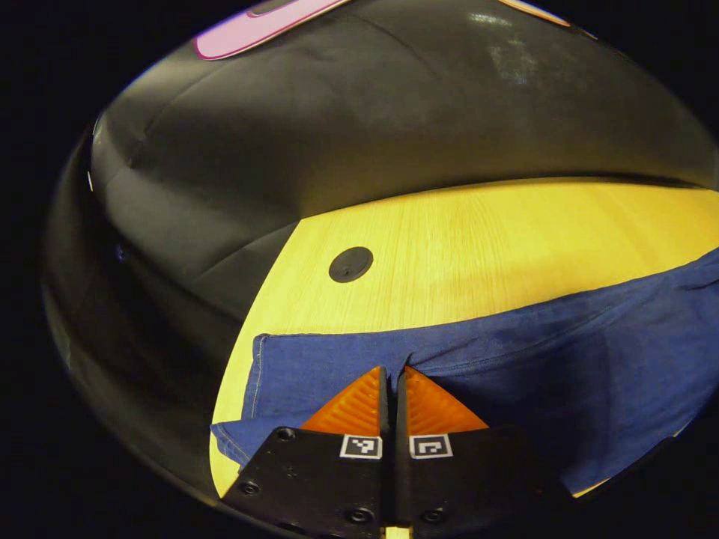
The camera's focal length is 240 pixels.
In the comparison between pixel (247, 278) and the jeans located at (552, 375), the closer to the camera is the jeans located at (552, 375).
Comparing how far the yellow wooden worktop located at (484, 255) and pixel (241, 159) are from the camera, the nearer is the yellow wooden worktop located at (484, 255).
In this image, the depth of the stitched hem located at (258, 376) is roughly 8.2 inches.
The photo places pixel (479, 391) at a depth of 4.7 inches.
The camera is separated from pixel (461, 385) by 5.1 inches.
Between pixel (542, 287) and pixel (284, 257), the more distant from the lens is pixel (284, 257).
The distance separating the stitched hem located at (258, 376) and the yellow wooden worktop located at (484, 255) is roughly 10.6 inches.
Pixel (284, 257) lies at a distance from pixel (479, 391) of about 13.3 inches.
